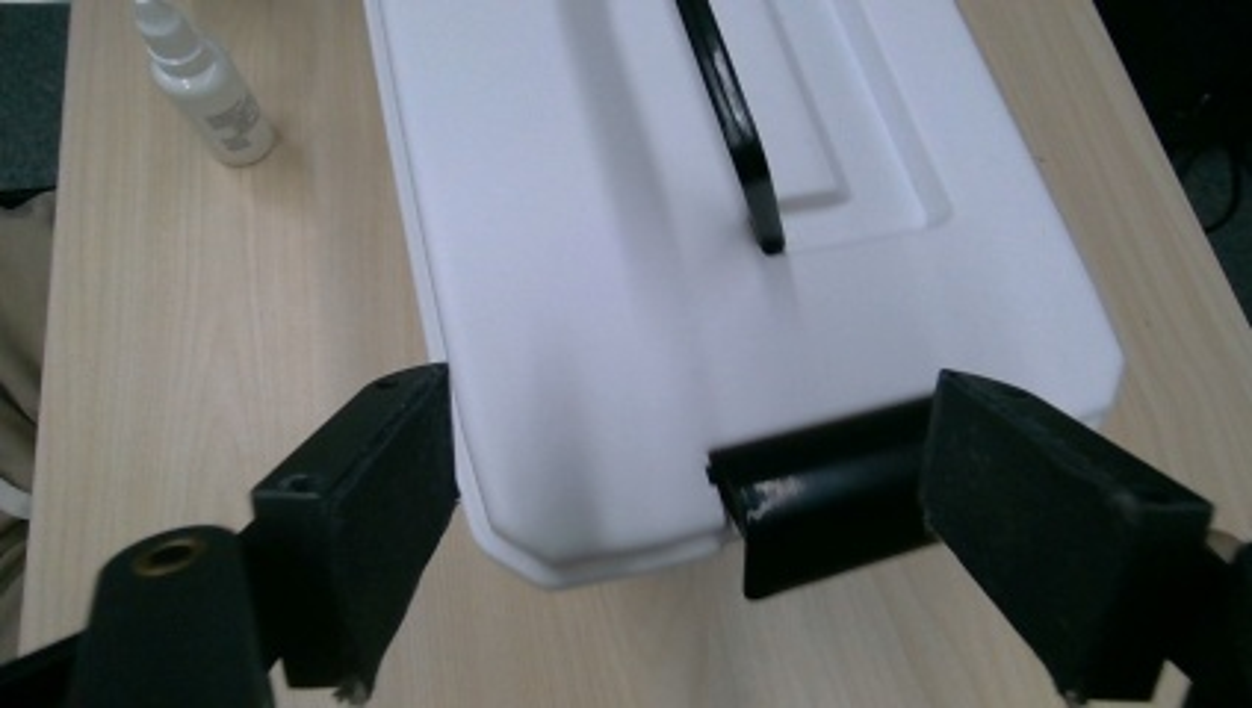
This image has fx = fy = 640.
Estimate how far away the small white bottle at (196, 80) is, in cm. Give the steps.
Actual span ≈ 2.9 cm
Opposite edges: (172, 102), (226, 56)
Span in the image = √((226 - 172)² + (102 - 56)²) = 71 px
Distance from the camera = focal length × actual span / span in the image = 640 × 2.9 / 71 = 26.1 cm
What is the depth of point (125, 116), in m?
0.31
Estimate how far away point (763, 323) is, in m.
0.16
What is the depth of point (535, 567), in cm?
14.0
